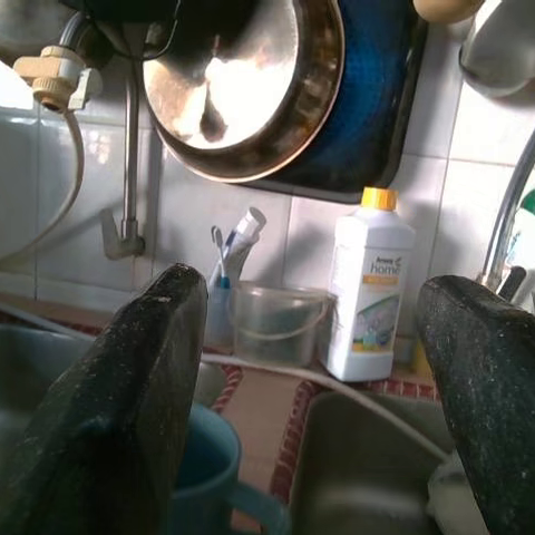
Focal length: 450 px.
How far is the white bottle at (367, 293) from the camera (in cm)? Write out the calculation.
True size ≈ 22.6 cm
Opposite edges: (358, 380), (380, 189)
Size in the image = √((380 - 358)² + (380 - 189)²) = 192 px
Depth = focal length · true size / size in the image = 450 · 22.6 / 192 = 53.0 cm
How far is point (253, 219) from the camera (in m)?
0.53
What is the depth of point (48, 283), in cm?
68.6
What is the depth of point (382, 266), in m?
0.51
